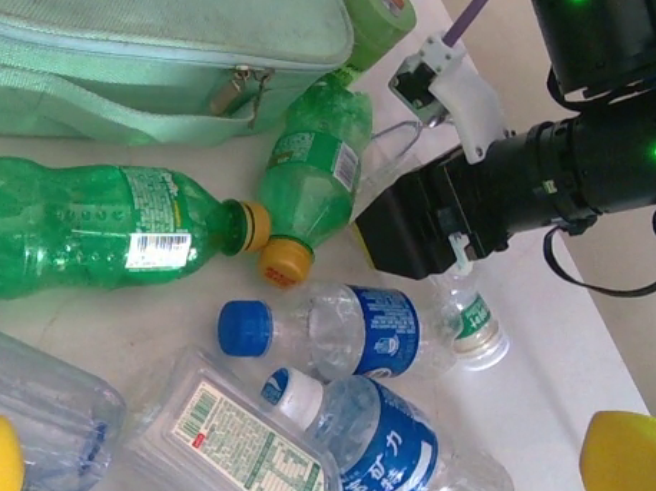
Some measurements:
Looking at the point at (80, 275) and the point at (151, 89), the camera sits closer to the point at (80, 275).
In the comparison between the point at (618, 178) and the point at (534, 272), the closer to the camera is the point at (618, 178).
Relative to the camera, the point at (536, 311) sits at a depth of 549 mm.
